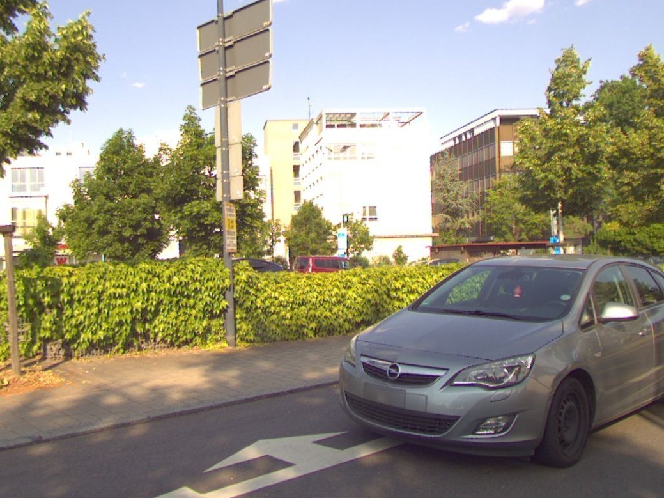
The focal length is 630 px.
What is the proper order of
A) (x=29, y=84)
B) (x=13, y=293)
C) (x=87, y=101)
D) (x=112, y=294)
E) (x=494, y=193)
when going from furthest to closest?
(x=494, y=193) > (x=112, y=294) > (x=13, y=293) > (x=87, y=101) > (x=29, y=84)

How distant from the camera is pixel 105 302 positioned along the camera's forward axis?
782 centimetres

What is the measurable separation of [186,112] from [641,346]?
603 inches

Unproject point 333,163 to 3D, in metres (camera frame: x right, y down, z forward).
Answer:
(0.06, -9.48, 74.44)

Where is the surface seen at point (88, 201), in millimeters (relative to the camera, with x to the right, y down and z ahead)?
(-10021, -1864, 25084)

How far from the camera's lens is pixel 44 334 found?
7.45m

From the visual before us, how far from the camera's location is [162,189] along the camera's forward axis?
18.1 meters

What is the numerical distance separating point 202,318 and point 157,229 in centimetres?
1689

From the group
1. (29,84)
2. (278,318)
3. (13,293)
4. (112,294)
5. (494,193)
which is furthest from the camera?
(494,193)

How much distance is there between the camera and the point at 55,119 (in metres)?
6.79

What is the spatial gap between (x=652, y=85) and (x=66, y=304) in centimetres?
2187

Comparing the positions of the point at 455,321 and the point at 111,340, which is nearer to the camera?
the point at 455,321

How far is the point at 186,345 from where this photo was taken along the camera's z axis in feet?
29.0

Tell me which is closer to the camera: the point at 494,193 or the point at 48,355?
the point at 48,355

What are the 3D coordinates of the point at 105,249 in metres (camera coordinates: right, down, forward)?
(-8.87, 0.01, 23.94)

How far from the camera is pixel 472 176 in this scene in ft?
257

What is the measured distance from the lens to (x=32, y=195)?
2331 inches

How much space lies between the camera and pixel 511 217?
7364 cm

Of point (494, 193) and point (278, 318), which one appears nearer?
point (278, 318)

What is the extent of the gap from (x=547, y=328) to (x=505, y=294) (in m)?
2.01

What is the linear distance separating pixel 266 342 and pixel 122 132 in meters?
18.6

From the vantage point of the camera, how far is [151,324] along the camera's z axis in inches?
330

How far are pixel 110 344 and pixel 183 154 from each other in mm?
10461
